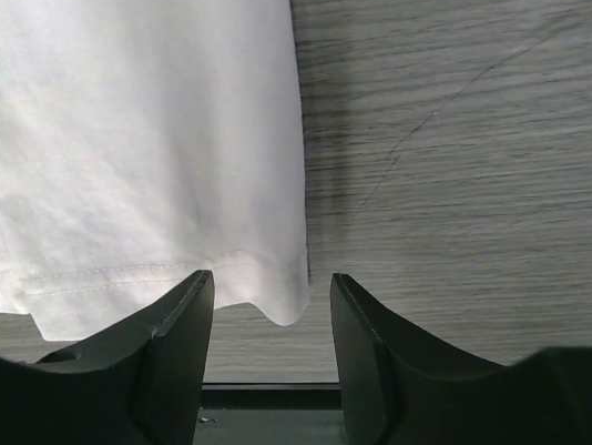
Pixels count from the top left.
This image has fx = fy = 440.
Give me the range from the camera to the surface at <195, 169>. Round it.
15cm
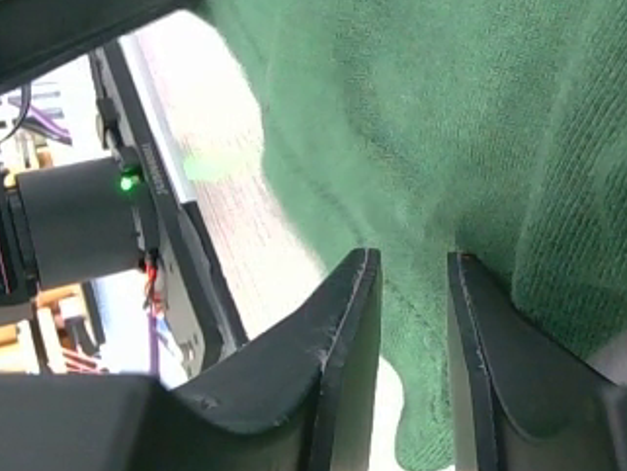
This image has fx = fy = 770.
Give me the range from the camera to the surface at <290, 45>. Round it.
17cm
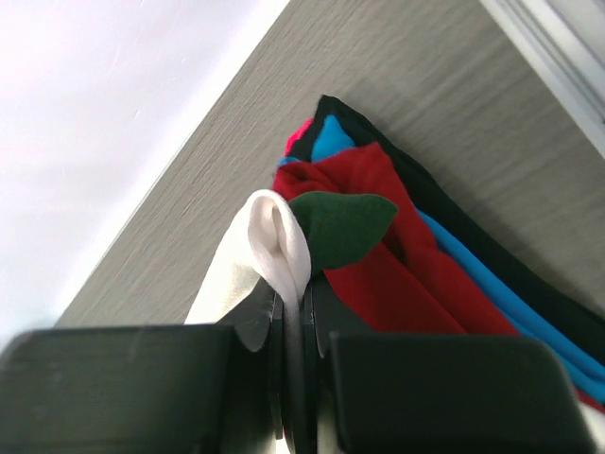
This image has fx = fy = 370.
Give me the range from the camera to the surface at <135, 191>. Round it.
49cm
